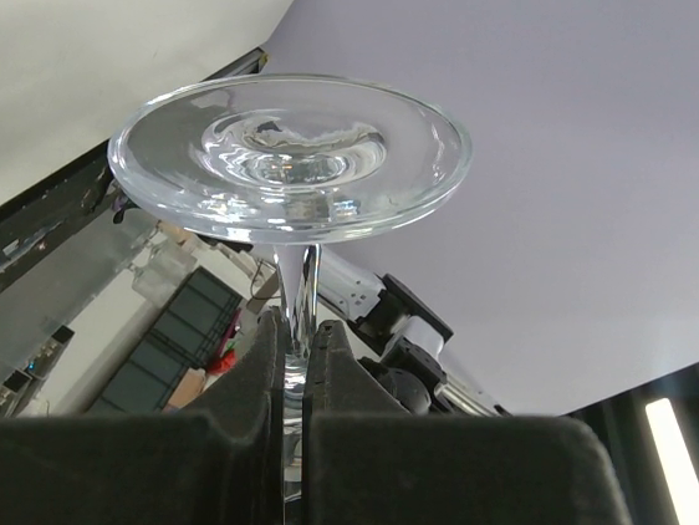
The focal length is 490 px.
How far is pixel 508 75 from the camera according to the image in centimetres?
70.8

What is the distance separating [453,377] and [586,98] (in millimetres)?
615

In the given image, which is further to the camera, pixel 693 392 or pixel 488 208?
pixel 693 392

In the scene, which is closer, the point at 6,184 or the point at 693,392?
the point at 6,184

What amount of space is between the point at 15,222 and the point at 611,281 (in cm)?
87.0

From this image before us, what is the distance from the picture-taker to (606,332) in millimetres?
920

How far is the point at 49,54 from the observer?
9.51 inches

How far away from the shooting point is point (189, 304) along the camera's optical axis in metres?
2.79

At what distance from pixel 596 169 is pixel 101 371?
2292 mm

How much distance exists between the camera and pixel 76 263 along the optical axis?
61.9cm

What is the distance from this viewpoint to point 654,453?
1837mm

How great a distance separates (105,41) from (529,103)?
24.00 inches

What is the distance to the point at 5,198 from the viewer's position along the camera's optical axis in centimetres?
31.1

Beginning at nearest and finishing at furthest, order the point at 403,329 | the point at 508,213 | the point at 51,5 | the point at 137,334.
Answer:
the point at 51,5 → the point at 403,329 → the point at 508,213 → the point at 137,334

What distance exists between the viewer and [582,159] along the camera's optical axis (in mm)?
752

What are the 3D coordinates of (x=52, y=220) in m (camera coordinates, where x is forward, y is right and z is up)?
(0.418, -0.261, 0.037)

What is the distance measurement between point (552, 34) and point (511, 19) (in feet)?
0.20

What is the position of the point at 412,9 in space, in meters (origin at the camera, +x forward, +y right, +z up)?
(0.686, 0.088, 0.357)

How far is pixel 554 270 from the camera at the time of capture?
0.87 m

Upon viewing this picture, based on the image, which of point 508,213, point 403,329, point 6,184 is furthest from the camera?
point 508,213

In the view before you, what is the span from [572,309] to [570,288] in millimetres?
49

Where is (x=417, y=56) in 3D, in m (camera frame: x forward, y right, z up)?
(0.720, 0.100, 0.304)
